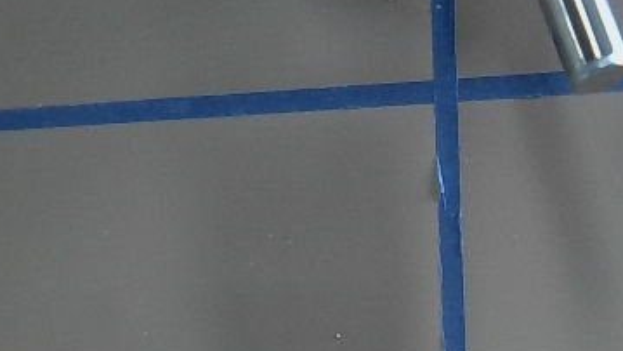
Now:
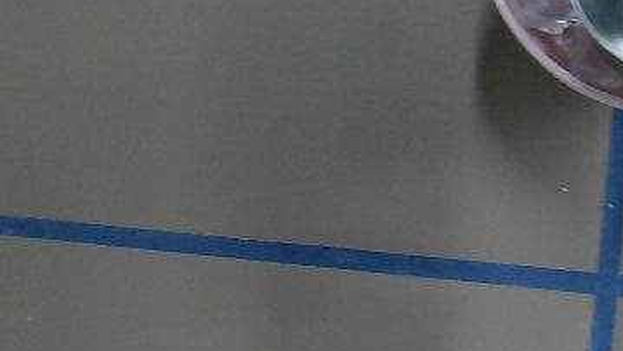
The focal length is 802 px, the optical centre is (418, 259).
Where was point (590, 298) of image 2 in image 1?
[430, 107]
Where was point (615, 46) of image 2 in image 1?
out of view
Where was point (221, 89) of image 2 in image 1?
out of view
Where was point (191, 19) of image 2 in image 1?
out of view
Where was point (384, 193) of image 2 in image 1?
[208, 33]
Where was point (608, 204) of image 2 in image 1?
[435, 6]
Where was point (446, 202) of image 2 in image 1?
[272, 32]
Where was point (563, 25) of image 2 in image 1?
out of view
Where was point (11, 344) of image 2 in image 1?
out of view
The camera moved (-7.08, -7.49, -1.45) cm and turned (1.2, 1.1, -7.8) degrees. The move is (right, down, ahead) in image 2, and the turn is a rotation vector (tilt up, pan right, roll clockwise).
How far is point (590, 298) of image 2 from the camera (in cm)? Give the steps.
Same point in image 1: (430, 107)
Lens distortion: small
Corrected for the turn = (430, 107) rotated by (-1.2, -1.1, 7.8) degrees = (434, 126)
Disparity in y = 126 - 298 = -172 px
Pixels from centre = 126 - 259 = -133 px
Depth = (focal length * move down - pixels from centre * move ahead) / disparity = (802 * (-7.49) - (-133) * (-1.45)) / (-172) = (-6006.98 - 192.85) / (-172) = -6199.83 / (-172) = 36.0 cm
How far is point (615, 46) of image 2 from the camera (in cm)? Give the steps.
Same point in image 1: out of view, so can't triangulate
Depth by eye: about 27.1 cm
